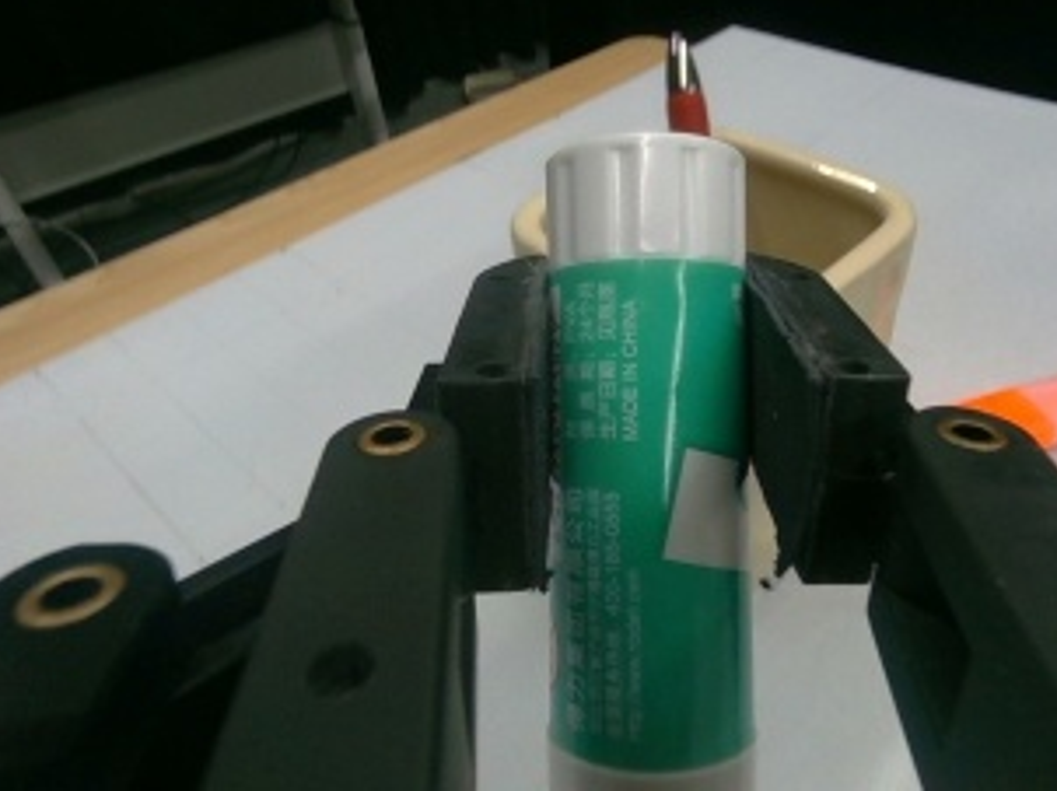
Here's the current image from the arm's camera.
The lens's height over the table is 205 mm.
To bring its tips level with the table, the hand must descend 136 mm.
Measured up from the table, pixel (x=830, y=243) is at 88 mm.
